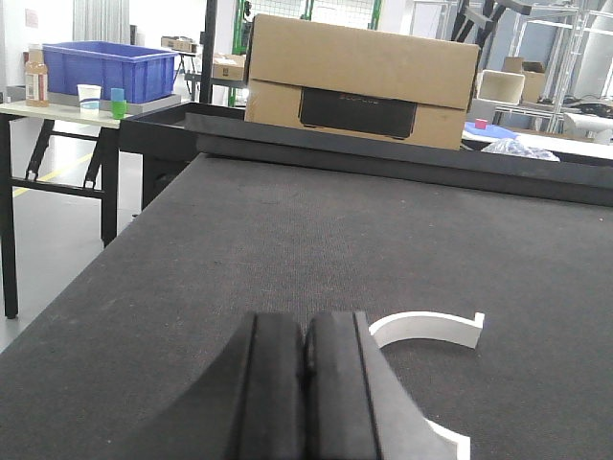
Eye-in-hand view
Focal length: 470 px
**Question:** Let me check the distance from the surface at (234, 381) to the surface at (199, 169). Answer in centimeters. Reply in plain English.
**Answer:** 82.1 cm or so.

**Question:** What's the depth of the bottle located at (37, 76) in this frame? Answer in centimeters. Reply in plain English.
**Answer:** Depth: 138.4 cm.

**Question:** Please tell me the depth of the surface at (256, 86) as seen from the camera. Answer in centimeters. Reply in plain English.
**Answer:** Depth: 96.0 cm.

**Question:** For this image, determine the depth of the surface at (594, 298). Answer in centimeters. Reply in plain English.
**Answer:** Around 57.1 cm.

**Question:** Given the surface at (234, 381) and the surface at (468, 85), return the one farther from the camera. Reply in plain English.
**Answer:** The surface at (468, 85) lies farther out.

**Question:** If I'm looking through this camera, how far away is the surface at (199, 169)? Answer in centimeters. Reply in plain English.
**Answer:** Its depth is about 88.2 cm.

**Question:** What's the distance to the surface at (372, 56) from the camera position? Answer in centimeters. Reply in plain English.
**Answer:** It's about 94.8 cm away.

